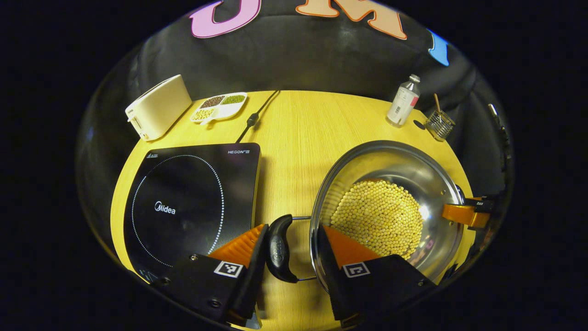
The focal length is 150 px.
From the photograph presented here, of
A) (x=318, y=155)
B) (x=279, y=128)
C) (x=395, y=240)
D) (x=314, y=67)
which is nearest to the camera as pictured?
(x=395, y=240)

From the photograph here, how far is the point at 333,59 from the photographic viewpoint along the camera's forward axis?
311 mm

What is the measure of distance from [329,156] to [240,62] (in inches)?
17.02

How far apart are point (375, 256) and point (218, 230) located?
0.158 metres

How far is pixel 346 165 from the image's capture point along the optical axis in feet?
0.507

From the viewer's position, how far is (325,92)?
0.429 metres

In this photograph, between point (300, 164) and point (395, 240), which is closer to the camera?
point (395, 240)

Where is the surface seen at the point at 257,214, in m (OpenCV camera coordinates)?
(-0.053, 0.077, 0.196)

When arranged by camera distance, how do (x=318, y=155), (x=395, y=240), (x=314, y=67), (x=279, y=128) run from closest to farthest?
(x=395, y=240)
(x=318, y=155)
(x=279, y=128)
(x=314, y=67)

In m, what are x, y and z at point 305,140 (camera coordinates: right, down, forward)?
(0.023, -0.059, 0.281)

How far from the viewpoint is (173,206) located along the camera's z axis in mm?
145

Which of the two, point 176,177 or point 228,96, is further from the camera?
point 228,96

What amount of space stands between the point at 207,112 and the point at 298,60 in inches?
12.49

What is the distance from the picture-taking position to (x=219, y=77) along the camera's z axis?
0.373 meters

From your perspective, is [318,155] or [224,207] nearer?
[224,207]

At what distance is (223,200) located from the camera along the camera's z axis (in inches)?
6.32

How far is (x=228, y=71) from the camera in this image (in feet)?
1.160

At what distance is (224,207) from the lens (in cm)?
15.6

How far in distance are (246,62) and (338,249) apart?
538 millimetres

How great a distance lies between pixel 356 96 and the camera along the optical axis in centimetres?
41.6

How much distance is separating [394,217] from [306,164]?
177mm

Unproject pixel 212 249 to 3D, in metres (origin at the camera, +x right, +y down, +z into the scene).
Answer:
(-0.091, 0.105, 0.122)

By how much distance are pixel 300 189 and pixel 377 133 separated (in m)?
0.245
